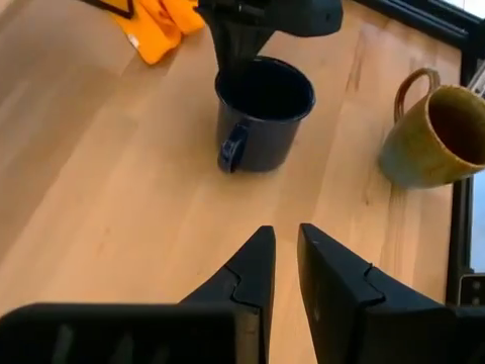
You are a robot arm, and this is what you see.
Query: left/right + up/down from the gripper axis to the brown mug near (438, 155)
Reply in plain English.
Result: Move the gripper 0.186 m to the right and 0.030 m down.
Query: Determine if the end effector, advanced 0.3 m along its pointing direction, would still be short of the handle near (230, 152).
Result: No
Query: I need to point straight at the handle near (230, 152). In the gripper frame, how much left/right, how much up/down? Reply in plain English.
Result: To line the gripper up with the handle near (230, 152) in its own frame, it should move 0.029 m to the left and 0.026 m down.
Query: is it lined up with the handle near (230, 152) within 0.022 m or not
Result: No
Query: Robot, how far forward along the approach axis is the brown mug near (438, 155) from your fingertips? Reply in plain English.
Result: 0.232 m.
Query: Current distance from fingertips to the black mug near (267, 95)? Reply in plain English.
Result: It measures 0.270 m.
